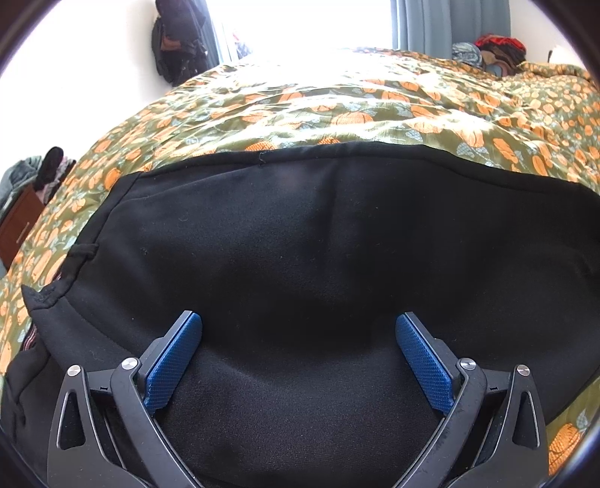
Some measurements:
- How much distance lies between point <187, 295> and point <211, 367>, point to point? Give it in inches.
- 1.6 inches.
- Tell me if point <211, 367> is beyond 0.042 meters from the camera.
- Yes.
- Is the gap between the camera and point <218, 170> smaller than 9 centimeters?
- No.
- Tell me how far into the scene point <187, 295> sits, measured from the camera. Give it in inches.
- 4.4 inches.
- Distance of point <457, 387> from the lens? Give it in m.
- 0.052 meters.
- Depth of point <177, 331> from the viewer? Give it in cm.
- 8.6 centimeters.
